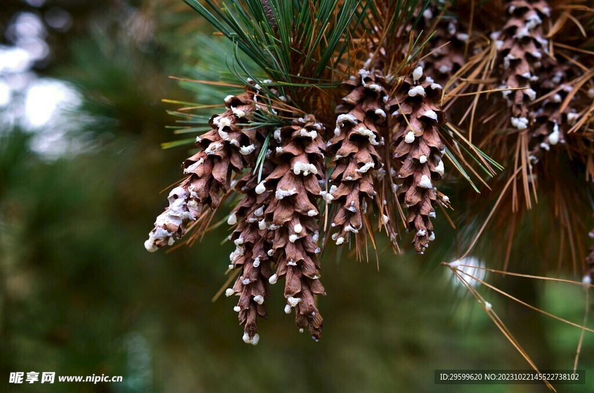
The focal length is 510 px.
> Width across the pine cone located at (296, 217), please. Use cm.
3 cm, roughly.
> Could you estimate how far the pine cone located at (296, 217) is from the camera (cm)?
32 cm from the camera.
